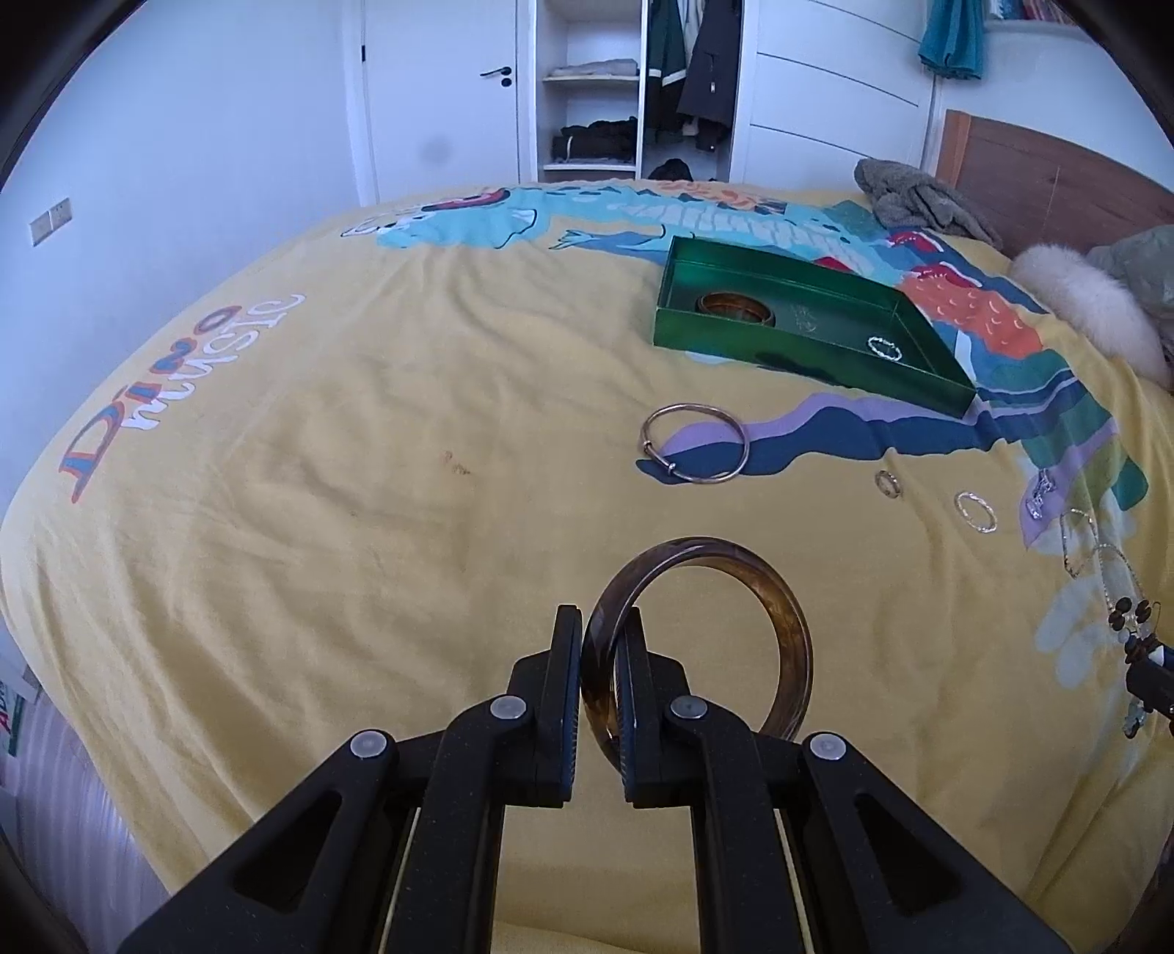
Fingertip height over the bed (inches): 2.4
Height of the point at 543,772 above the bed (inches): 4.0
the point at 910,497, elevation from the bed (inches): 0.0
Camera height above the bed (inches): 7.2
